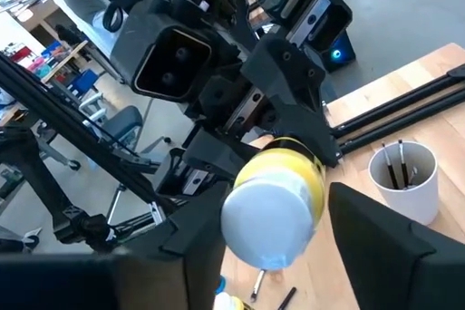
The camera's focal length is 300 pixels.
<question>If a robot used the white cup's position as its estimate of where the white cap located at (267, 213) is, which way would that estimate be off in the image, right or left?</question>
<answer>Right</answer>
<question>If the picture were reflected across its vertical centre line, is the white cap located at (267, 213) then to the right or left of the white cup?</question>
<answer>Right</answer>
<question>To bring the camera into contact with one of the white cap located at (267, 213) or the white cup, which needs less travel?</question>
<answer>The white cap</answer>
